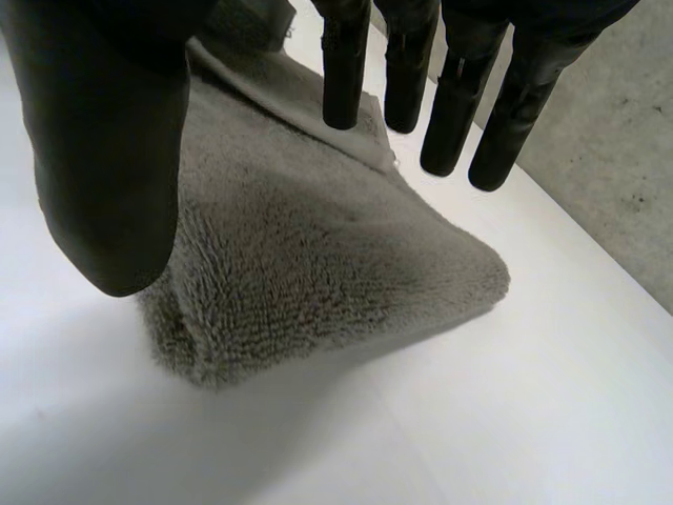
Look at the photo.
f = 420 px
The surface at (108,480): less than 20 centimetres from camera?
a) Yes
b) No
a

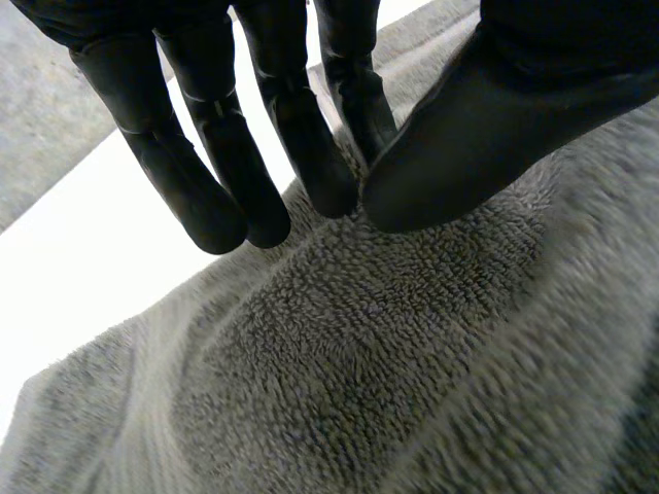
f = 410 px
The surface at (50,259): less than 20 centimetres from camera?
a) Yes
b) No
b

